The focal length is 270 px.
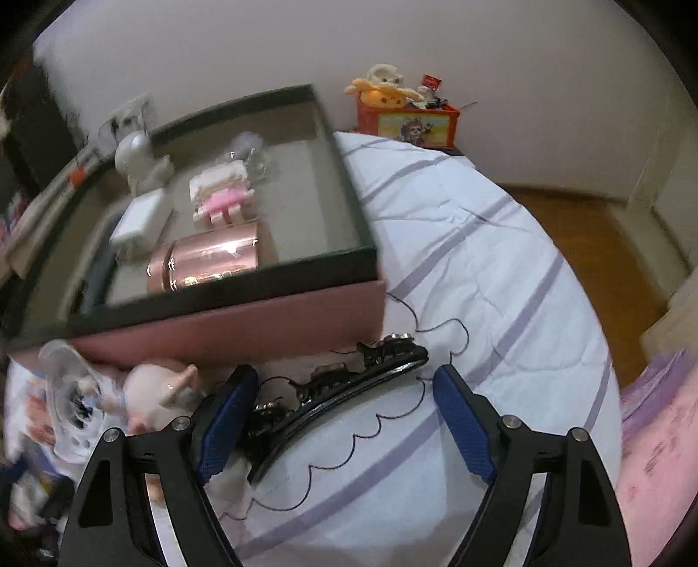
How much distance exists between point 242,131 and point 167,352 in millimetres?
227

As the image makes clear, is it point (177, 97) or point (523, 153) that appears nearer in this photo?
point (177, 97)

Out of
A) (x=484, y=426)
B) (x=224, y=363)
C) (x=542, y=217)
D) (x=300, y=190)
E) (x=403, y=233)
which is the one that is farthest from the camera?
(x=542, y=217)

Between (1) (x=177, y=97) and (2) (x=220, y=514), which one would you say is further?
(1) (x=177, y=97)

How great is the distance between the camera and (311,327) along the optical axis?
0.100m

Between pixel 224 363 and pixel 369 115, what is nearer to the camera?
pixel 224 363

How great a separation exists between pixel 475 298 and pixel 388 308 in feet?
0.153

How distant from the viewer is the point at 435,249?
0.145 metres

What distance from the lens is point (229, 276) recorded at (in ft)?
0.240

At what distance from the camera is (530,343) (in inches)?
4.36

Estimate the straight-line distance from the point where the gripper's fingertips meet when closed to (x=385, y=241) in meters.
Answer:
0.076

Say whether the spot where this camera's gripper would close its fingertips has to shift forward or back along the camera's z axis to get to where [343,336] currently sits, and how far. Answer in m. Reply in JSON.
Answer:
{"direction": "back", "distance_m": 0.020}

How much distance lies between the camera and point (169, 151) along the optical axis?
209 mm

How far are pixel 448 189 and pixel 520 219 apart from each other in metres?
0.059

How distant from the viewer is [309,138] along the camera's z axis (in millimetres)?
230

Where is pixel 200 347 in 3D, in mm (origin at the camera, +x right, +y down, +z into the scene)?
(-58, 19, 97)

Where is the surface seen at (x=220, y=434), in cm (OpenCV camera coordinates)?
(-4.0, 4.3, 7.2)

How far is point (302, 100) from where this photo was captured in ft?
0.674

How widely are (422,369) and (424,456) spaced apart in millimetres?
38

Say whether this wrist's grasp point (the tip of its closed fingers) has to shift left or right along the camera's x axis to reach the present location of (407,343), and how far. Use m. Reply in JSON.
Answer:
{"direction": "right", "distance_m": 0.026}

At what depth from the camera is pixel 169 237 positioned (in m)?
0.168

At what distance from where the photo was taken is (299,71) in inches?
27.22

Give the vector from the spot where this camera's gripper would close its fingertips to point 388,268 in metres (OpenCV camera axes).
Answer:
(0.022, -0.053, 0.011)

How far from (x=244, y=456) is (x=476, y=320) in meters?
0.123

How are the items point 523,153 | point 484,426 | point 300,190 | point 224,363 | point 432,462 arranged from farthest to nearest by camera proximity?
point 523,153
point 300,190
point 224,363
point 432,462
point 484,426

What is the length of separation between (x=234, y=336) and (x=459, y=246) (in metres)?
0.128

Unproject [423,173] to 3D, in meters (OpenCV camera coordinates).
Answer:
(0.061, -0.097, 0.186)
